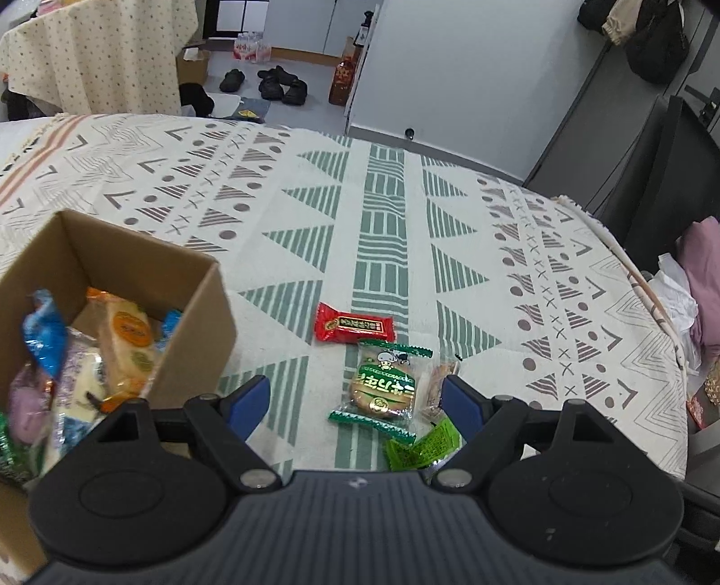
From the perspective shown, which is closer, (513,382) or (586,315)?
(513,382)

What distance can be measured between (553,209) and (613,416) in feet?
1.21

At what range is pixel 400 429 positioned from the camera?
21.8 cm

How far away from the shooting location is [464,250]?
374 millimetres

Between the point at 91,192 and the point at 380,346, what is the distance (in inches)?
15.35

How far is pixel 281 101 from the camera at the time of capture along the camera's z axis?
4.820 ft

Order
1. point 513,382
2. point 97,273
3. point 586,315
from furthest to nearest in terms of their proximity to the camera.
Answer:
point 586,315
point 513,382
point 97,273

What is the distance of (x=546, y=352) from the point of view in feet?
1.02

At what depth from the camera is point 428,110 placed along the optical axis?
1.26m

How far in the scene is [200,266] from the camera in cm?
16.7

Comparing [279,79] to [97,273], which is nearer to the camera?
[97,273]

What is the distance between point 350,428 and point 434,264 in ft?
0.65

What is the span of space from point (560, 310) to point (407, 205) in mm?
230

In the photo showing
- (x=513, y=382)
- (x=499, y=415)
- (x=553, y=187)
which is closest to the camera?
(x=499, y=415)

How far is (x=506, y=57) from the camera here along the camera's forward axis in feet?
3.25

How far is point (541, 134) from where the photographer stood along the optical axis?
1.23 metres

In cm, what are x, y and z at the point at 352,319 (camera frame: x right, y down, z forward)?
(-0.4, 1.6, 26.7)

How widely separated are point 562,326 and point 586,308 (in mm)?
69

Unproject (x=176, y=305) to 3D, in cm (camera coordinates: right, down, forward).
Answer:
(-12.2, 0.4, 20.3)

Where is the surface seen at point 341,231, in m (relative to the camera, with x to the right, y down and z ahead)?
(-0.017, -0.072, 0.350)

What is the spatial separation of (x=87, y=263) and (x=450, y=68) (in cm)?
140.5

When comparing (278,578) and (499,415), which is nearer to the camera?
(278,578)

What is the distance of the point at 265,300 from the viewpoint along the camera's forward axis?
0.27 metres
